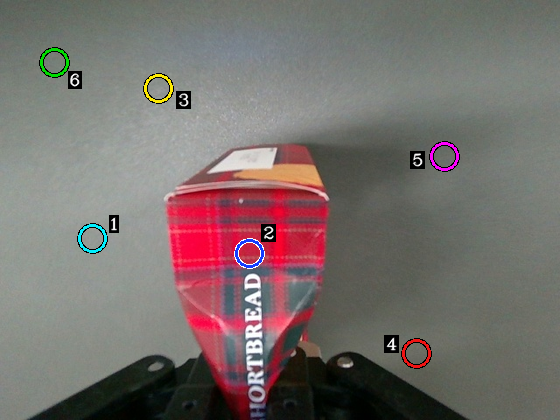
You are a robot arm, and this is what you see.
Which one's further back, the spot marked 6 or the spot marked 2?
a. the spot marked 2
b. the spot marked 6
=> b. the spot marked 6
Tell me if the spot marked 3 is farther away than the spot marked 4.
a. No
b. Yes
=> a. No
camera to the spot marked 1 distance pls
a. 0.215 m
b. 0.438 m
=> a. 0.215 m
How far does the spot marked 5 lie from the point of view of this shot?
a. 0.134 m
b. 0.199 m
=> b. 0.199 m
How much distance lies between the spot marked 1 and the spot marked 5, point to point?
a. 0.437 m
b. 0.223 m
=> b. 0.223 m
